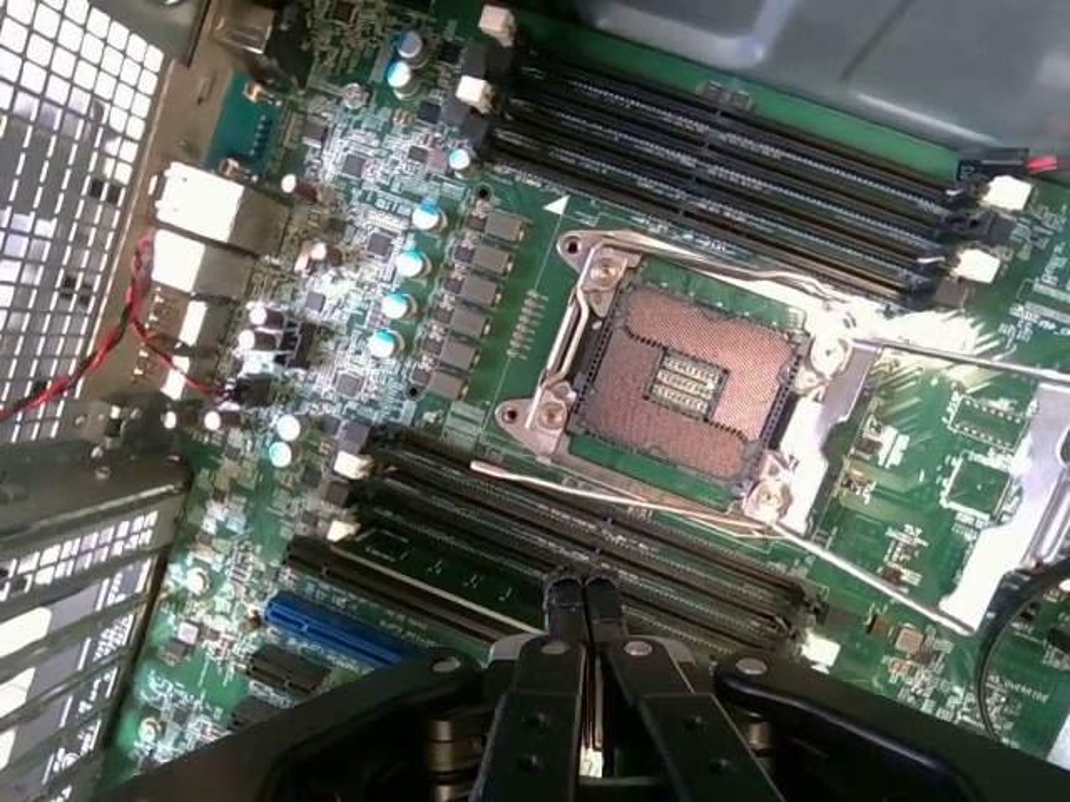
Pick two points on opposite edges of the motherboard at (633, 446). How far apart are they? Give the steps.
Actual span ≈ 21.7 cm
Edge pixels: (225, 384), (1056, 512)
Span in pixels = √((1056 − 225)² + (512 − 384)²) = 841 px
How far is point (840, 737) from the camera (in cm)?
8.8
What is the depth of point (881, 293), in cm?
18.9
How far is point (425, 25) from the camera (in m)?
0.204
